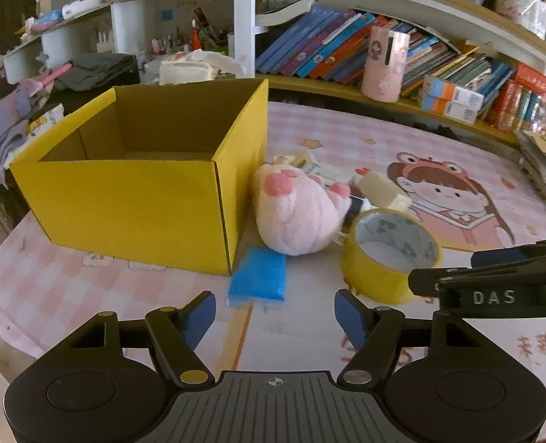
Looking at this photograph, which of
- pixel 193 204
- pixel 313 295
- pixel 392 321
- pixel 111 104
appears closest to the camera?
pixel 392 321

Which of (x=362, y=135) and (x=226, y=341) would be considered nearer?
(x=226, y=341)

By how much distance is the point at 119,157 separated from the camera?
0.40 m

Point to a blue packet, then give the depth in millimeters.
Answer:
[259,279], 236 millimeters

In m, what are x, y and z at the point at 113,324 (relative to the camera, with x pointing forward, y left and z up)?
(0.080, 0.055, -0.035)

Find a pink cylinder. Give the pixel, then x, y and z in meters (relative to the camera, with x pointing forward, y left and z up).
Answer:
(386, 64), at (0.464, -0.228, 0.319)

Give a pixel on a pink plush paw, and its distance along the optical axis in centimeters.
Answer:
(299, 210), 22.0 centimeters

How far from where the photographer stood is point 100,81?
0.57 metres

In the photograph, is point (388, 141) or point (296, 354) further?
point (388, 141)

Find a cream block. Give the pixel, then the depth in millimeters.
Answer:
(383, 191), 296 millimeters

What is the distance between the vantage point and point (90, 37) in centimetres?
78.5

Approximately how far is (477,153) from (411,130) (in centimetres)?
17.2

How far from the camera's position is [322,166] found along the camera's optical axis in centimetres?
33.7

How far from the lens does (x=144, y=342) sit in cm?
8.5

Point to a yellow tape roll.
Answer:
[388,258]

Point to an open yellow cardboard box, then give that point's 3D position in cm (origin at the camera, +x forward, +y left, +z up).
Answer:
(134, 202), at (19.6, 10.7, 1.5)

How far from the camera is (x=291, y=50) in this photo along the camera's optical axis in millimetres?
576

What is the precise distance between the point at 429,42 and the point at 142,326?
711mm

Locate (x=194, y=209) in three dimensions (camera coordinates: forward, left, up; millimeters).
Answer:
(194, 56, 9)

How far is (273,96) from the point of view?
645 millimetres

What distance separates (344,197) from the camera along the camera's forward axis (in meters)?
0.24

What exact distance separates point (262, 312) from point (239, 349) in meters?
0.04

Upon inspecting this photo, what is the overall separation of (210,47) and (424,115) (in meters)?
0.60
